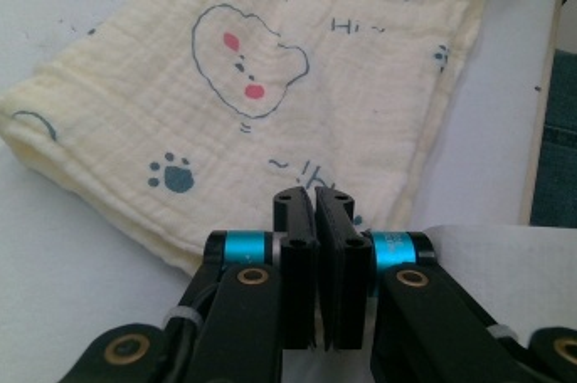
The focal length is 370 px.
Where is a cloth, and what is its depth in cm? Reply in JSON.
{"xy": [217, 104], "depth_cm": 14.7}
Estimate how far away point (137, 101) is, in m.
0.14
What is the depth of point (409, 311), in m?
0.06
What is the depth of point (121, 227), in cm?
12.0
